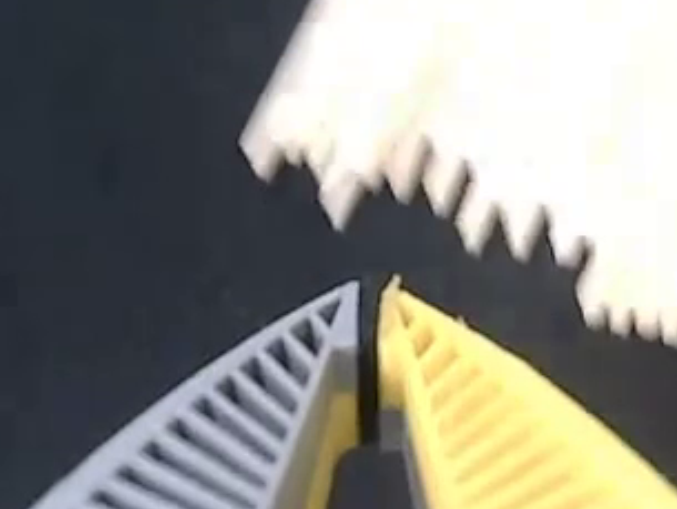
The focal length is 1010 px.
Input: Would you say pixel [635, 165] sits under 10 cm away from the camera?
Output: nope
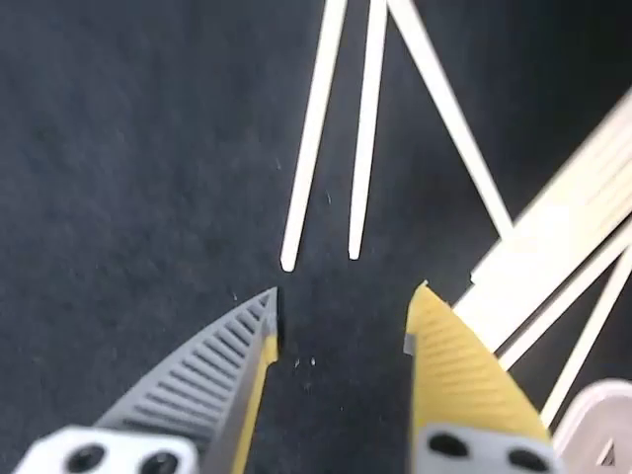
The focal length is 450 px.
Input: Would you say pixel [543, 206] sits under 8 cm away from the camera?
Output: nope
